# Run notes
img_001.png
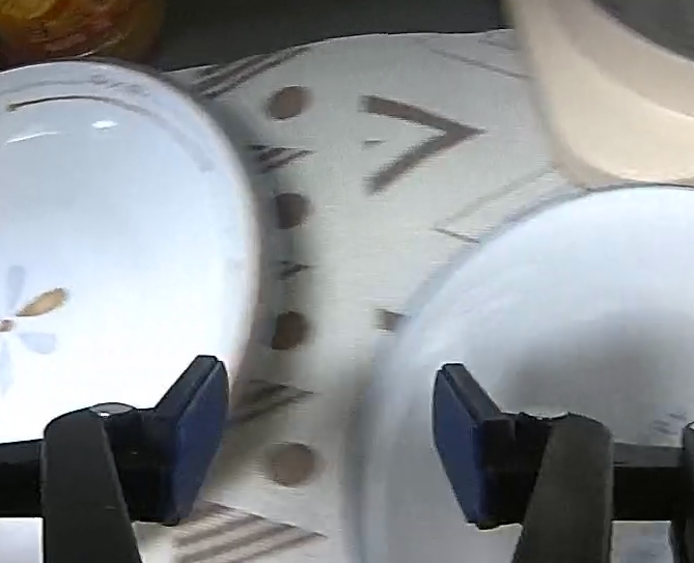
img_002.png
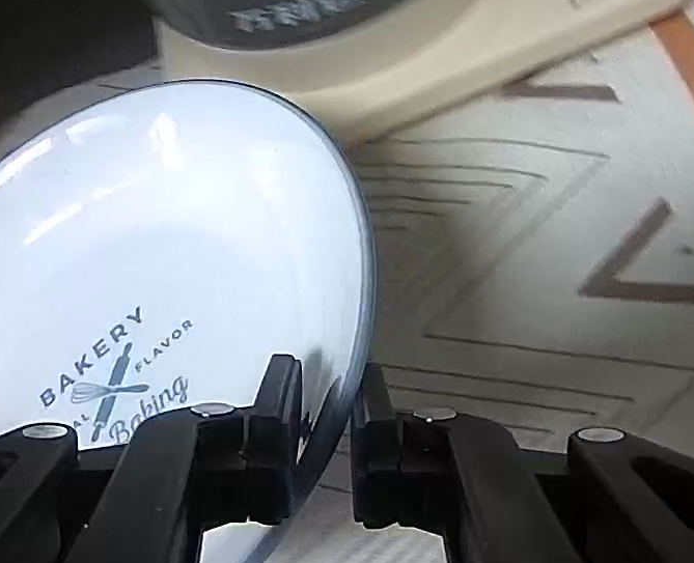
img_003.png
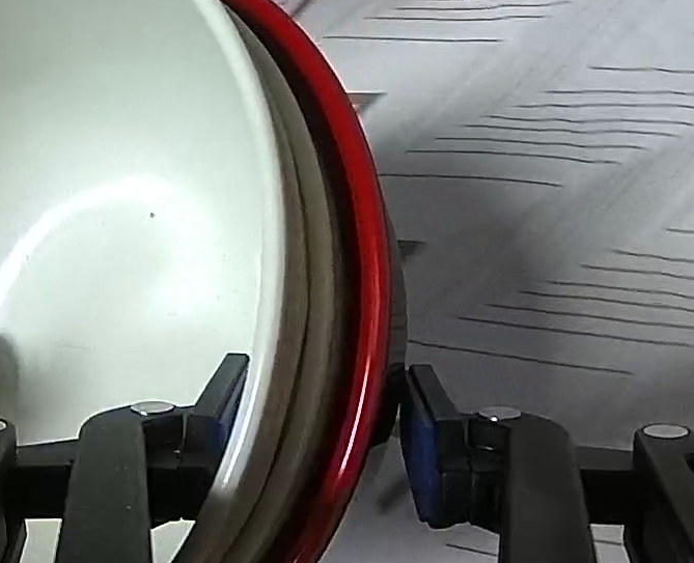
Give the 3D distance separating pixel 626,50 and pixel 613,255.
around 9.5 centimeters
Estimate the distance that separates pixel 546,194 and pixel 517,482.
around 22.9 centimeters
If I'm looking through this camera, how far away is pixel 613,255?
around 27.4 centimeters
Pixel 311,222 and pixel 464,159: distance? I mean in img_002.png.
around 11.7 centimeters
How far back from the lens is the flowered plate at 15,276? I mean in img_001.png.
around 27.4 centimeters
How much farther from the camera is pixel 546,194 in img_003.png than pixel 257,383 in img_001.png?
4.7 centimeters
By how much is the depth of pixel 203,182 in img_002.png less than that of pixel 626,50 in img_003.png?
11.4 centimeters
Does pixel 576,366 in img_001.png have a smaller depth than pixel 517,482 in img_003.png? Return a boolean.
false
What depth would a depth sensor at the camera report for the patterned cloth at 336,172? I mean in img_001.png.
around 27.5 centimeters
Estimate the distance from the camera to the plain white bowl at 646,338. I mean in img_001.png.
around 22.9 centimeters
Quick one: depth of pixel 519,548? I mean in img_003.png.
around 6.9 centimeters
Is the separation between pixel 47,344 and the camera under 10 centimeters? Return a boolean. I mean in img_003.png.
false
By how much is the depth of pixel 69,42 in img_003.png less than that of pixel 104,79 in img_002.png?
18.4 centimeters
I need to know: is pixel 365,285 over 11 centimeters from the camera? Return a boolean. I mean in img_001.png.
true
